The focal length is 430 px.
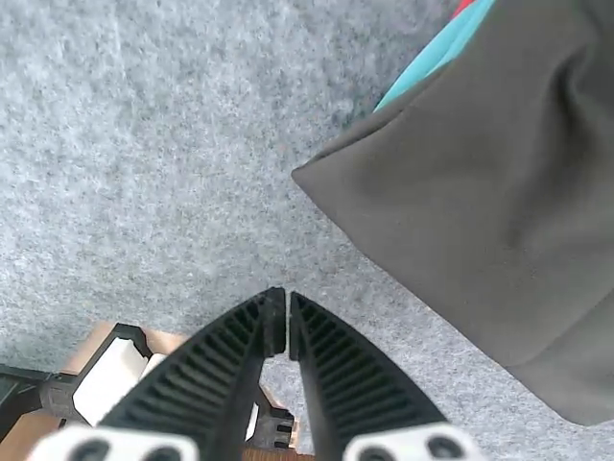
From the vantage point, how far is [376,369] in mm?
97

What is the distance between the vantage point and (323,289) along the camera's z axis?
227mm

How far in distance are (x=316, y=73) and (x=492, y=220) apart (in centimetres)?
8.9

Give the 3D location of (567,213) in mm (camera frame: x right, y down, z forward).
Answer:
(84, -6, 145)

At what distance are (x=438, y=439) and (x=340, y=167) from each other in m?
0.093

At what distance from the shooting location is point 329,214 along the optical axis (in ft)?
0.533

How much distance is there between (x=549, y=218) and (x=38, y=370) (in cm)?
29.8

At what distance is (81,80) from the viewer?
7.17 inches

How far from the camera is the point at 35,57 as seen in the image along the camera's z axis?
0.586ft

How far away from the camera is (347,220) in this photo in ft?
0.520

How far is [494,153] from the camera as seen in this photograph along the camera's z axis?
0.444 feet

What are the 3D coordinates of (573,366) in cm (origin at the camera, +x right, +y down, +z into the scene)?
(10.4, 5.5, 17.6)

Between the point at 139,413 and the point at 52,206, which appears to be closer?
the point at 139,413

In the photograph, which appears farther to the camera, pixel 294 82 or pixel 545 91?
pixel 294 82

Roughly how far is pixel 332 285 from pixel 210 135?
0.314 feet

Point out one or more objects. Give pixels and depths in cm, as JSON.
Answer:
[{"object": "folded dark grey shirt", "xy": [489, 202], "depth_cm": 14.5}]

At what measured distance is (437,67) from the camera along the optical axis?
134 millimetres

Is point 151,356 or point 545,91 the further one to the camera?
point 151,356
